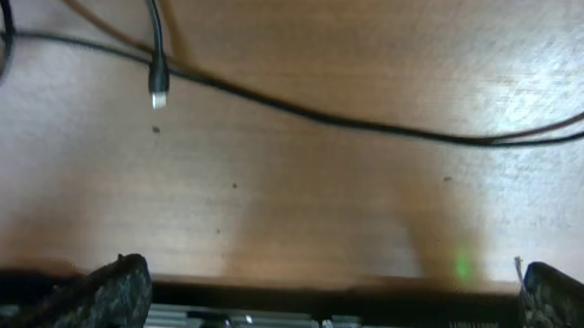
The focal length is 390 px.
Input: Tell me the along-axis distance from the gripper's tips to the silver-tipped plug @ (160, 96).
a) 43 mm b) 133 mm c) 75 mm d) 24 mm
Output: b
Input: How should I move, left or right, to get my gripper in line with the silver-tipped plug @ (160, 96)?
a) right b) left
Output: b
